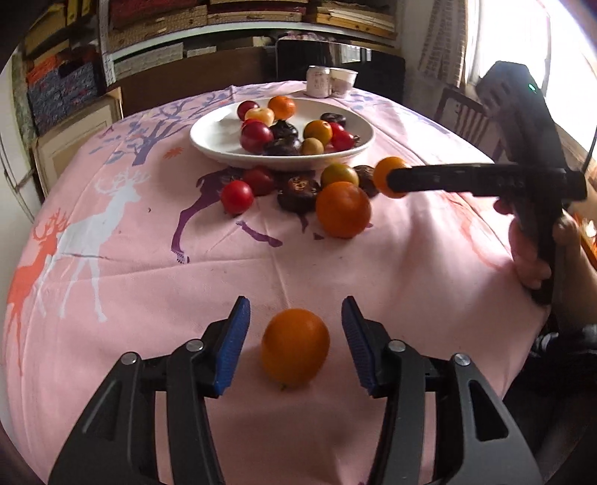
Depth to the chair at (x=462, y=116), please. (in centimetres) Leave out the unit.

67.8

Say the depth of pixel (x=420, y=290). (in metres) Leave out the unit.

0.153

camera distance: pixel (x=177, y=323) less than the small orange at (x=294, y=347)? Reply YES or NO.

NO

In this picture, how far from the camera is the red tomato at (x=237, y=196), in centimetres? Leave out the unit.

19.0

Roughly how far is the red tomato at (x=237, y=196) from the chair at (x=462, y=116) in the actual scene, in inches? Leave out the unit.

41.6

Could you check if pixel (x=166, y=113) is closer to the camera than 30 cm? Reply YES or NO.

NO

